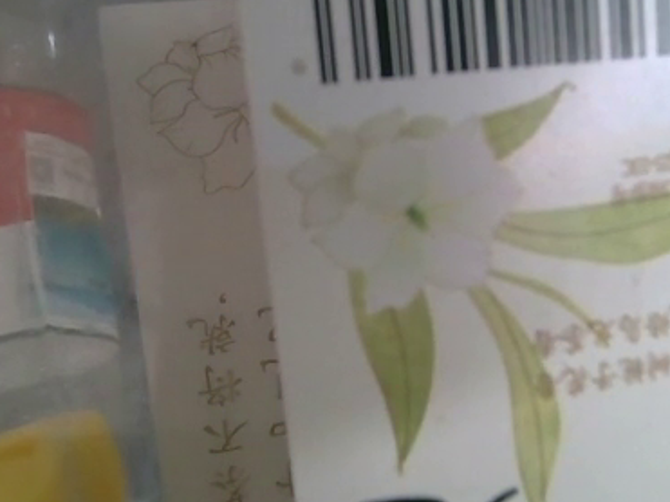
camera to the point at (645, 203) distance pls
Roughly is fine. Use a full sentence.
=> The camera sees the point at (645, 203) at a depth of 5 centimeters.
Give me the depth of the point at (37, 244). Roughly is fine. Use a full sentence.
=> By my estimate, the point at (37, 244) is 23 centimeters from the camera.
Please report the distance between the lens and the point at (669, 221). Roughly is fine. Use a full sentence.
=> The distance between the lens and the point at (669, 221) is 5 centimeters.
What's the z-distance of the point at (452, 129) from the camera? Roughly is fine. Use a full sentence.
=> Along the camera's viewing axis, the point at (452, 129) is 5 centimeters out.
